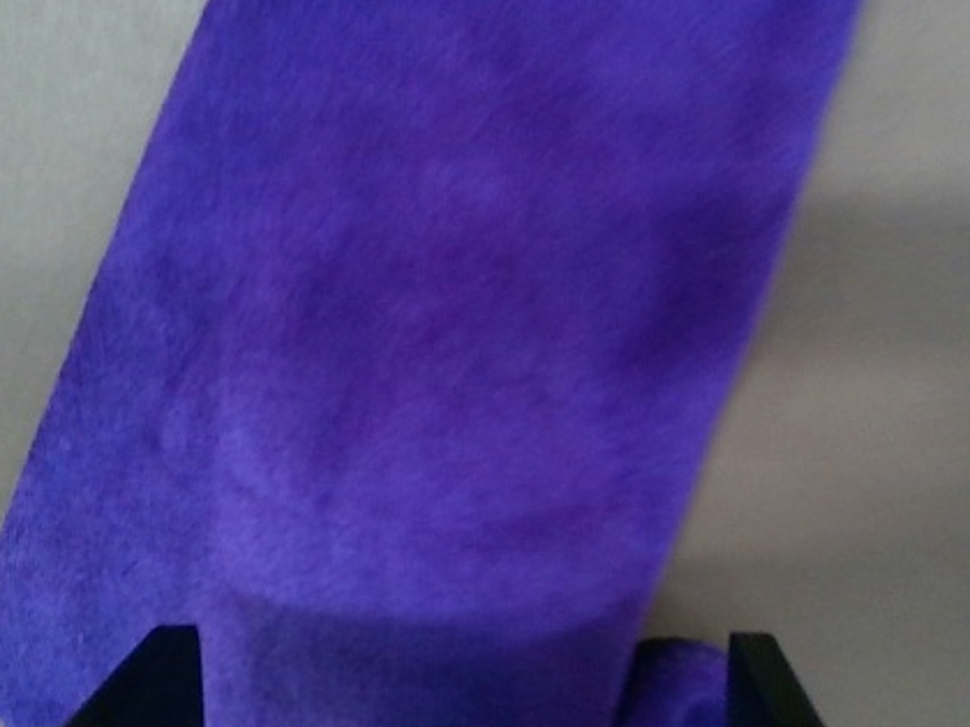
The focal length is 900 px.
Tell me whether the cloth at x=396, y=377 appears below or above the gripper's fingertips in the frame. above
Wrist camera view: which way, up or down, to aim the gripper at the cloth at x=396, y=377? up
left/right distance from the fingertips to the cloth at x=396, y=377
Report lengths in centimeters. 1.3 left
